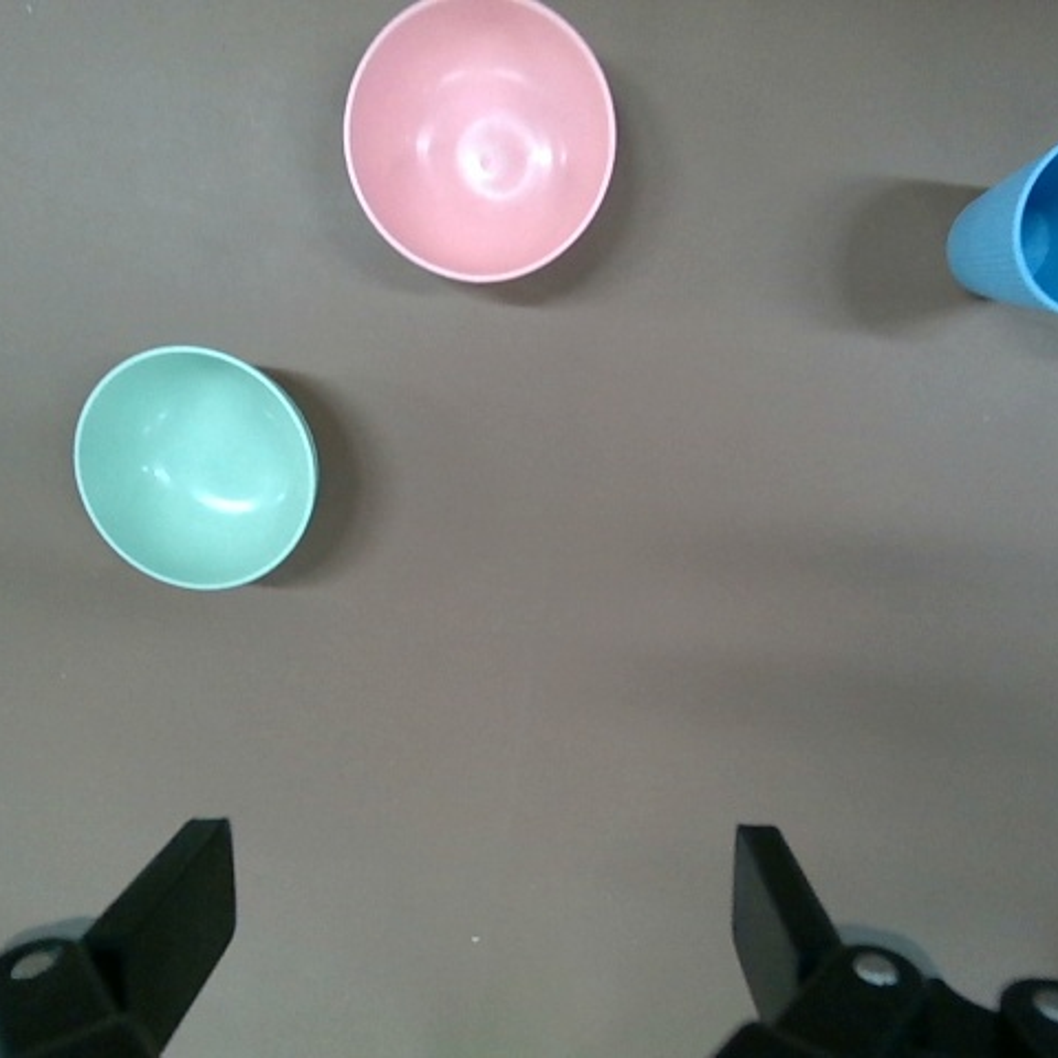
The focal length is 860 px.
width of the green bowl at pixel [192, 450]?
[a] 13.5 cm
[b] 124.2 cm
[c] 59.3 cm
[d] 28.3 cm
[a]
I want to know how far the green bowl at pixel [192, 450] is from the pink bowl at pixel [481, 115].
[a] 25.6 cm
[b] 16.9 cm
[a]
